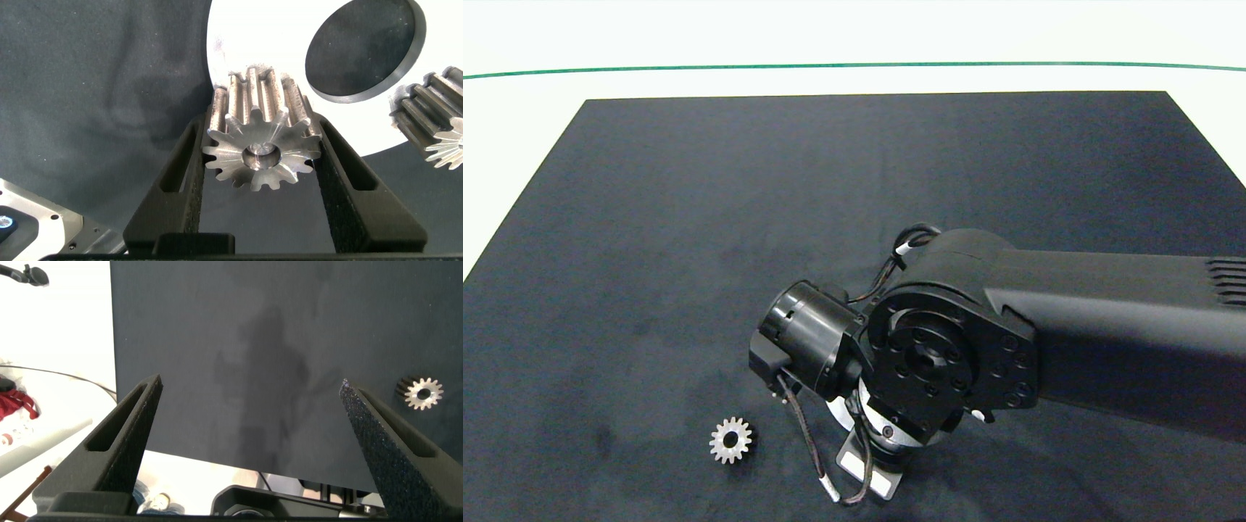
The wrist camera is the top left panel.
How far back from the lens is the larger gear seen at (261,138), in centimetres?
~9.3 centimetres

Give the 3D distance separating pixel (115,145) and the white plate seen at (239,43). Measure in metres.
~0.100 metres

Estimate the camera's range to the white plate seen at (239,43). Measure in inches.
~3.9 inches

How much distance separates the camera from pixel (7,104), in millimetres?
~125 millimetres

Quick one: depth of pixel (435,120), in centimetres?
~10.6 centimetres

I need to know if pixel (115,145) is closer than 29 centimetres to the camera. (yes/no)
yes

